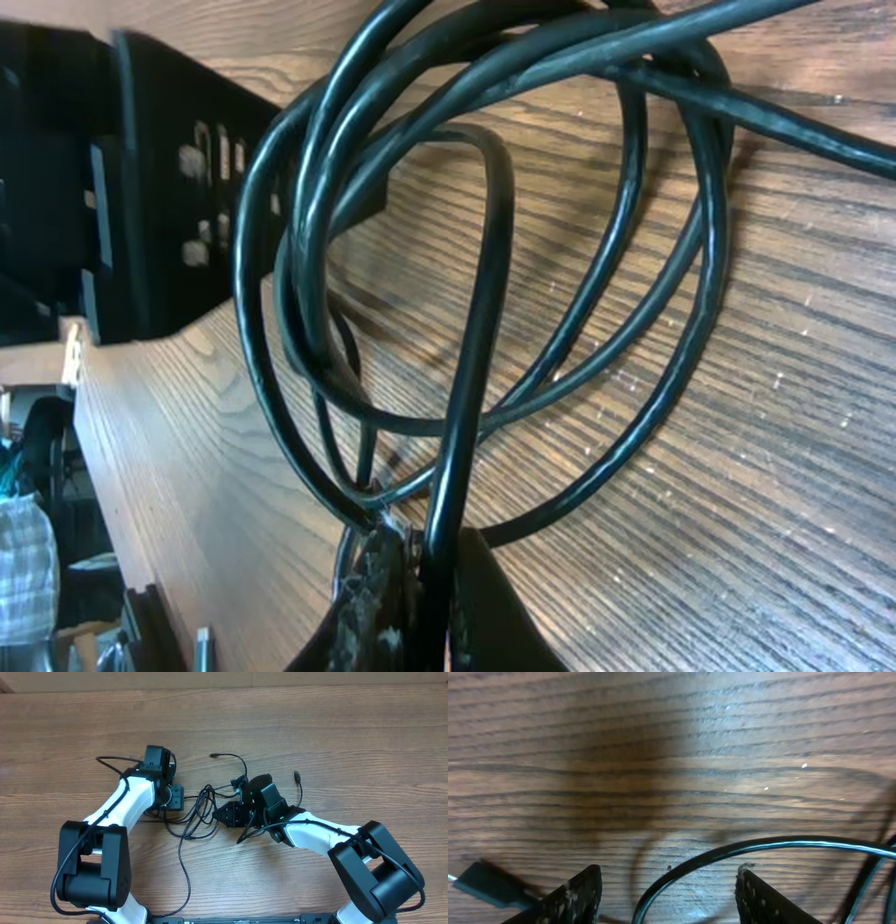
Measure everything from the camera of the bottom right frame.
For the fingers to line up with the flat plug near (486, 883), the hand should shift 8.4 centimetres left.
